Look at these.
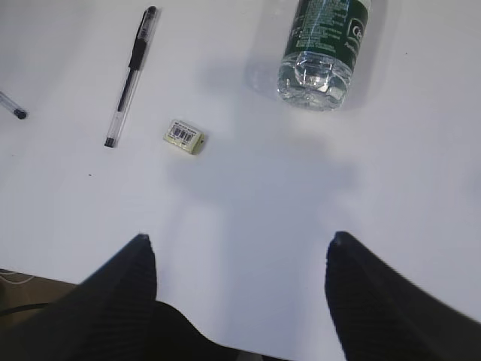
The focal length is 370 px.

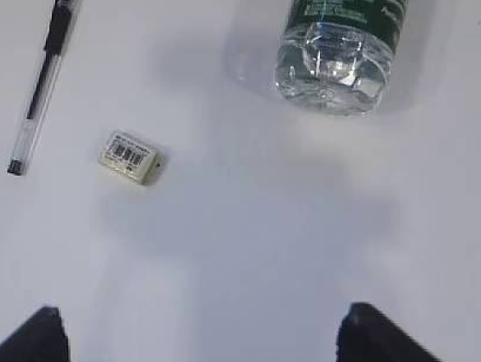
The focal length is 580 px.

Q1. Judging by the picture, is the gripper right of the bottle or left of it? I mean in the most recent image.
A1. Left

